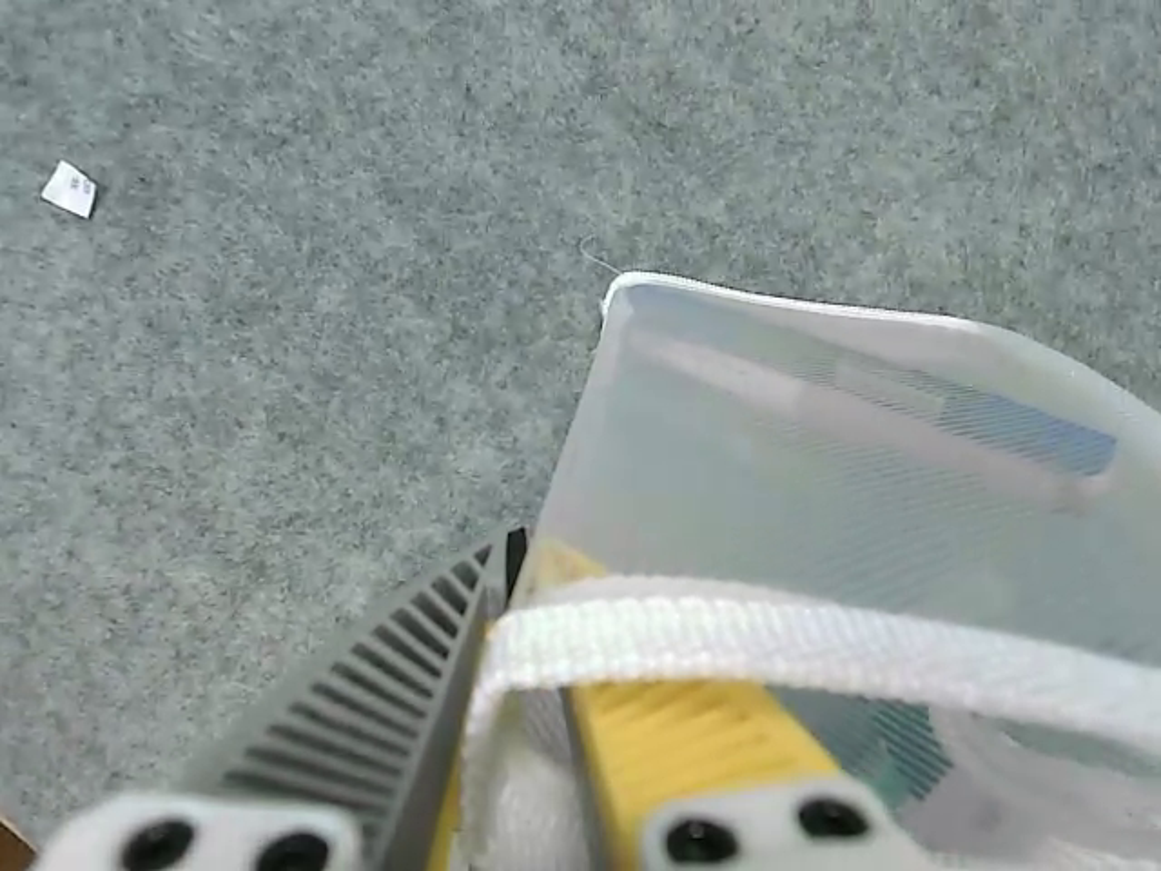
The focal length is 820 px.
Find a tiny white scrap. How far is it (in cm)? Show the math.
Position in the image: (71, 187)
Opposite edges: (51, 178), (94, 204)
Apparent size = sqrt((94 - 51)^2 + (204 - 178)^2) = 50 px
True size: about 1.4 cm
Depth = focal length * true size / apparent size = 820 * 1.4 / 50 = 23.0 cm
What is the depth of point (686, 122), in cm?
26.4
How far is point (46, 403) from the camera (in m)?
0.250
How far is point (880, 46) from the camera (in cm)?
26.9
